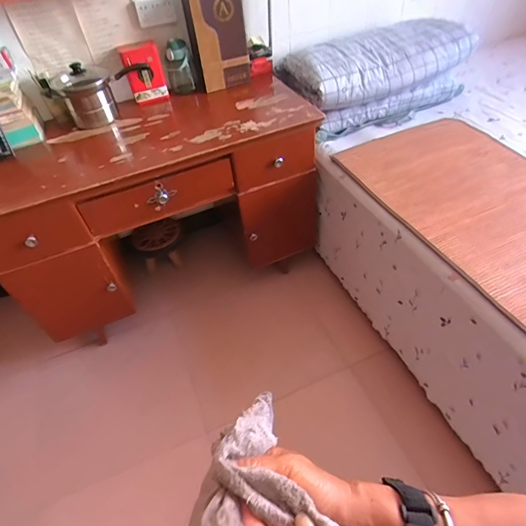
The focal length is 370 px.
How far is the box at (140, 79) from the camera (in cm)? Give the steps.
Edge pixels: (135, 44), (153, 101)
Real size ≈ 22.8 cm
Apparent size = √((153 - 135)² + (101 - 44)²) = 60 px
Distance from the camera = focal length · real size / apparent size = 370 · 22.8 / 60 = 140.6 cm
